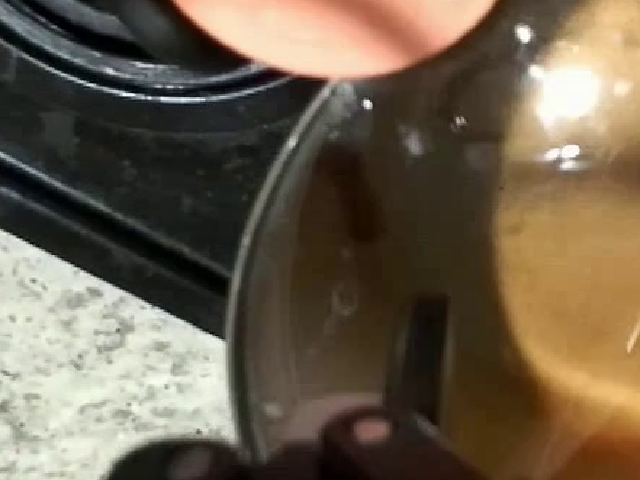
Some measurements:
**Question:** what is distance between the spot at pixel x=439, y=282 and the spot at pixel x=388, y=479
A: 2 in B: 5 in C: 1 in
**Answer:** B

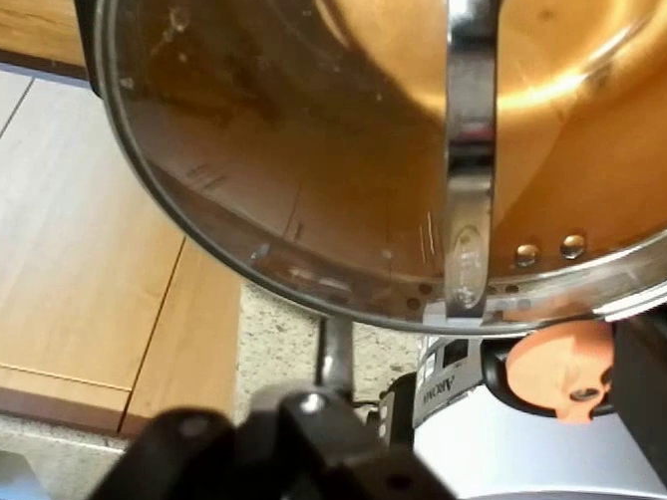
**Question:** what is distance between the spot at pixel x=567, y=435 and the white appliance @ x=537, y=458
[inches] Round it.
**Answer:** 1 in

